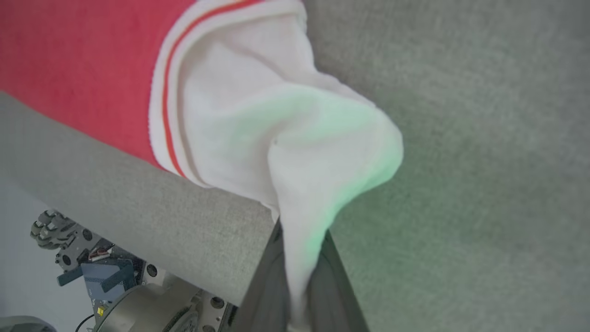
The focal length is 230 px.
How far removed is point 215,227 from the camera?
5.40 inches

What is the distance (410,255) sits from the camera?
0.114m

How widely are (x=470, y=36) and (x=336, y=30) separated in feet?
0.172

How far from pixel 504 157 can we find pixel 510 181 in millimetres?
11

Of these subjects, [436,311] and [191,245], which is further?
[191,245]

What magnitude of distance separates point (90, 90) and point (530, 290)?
24.4cm

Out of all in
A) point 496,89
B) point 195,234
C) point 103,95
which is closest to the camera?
point 496,89

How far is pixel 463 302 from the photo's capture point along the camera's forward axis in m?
0.114

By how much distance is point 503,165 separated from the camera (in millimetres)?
95

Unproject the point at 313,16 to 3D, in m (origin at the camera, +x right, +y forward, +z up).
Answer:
(0.008, 0.096, 0.063)

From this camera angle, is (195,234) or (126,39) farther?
(195,234)

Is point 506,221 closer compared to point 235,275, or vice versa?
point 506,221

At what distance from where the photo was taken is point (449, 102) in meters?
0.094

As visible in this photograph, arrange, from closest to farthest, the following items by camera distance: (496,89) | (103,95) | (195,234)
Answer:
(496,89)
(103,95)
(195,234)

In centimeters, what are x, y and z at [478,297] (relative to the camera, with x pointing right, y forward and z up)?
(9.1, 11.1, -6.6)

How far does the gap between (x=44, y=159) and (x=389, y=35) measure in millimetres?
232

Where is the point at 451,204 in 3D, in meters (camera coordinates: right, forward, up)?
(0.071, 0.104, -0.018)

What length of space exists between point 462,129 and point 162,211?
16.7cm

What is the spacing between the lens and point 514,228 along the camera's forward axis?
0.100 meters

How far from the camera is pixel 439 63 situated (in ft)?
0.300

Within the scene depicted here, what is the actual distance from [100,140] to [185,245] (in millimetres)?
84

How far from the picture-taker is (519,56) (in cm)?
8.6

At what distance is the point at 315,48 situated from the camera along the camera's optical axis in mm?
100
